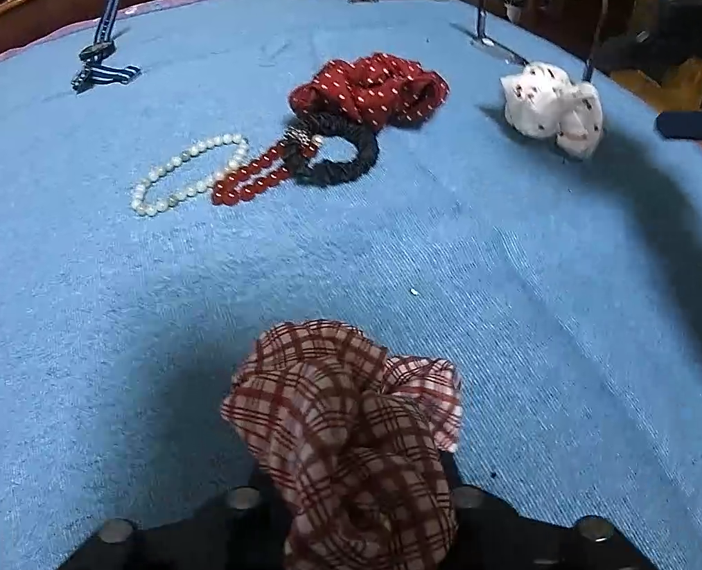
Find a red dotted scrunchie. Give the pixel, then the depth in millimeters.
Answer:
[370,89], 221 millimeters

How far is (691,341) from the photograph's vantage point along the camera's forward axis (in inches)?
6.12

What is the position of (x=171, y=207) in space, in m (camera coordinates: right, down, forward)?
(-0.088, -0.039, 0.193)

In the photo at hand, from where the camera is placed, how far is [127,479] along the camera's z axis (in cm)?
11.2

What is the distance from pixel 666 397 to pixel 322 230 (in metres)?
0.166

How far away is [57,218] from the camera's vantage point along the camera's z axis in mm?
188

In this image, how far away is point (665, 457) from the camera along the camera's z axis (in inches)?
4.70

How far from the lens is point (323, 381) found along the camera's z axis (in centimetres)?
8.6

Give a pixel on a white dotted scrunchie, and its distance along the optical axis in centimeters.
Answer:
[554,117], 22.5 centimeters

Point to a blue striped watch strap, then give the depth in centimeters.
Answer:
(103, 51), 34.8 centimeters

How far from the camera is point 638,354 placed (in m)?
0.150

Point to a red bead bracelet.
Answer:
[256,176]

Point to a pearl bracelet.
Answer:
(190, 176)

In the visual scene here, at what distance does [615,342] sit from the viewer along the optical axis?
15.4cm

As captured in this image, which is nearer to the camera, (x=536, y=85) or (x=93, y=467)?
(x=93, y=467)

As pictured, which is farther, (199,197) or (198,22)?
(198,22)

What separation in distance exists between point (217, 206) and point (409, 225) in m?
0.091

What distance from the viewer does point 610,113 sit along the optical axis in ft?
1.017

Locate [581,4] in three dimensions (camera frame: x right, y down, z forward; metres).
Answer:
(1.560, -1.954, 2.138)

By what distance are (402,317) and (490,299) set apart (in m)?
0.038

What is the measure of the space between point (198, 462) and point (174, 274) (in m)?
0.081

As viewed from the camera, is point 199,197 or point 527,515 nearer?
point 527,515

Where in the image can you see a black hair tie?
(339,158)
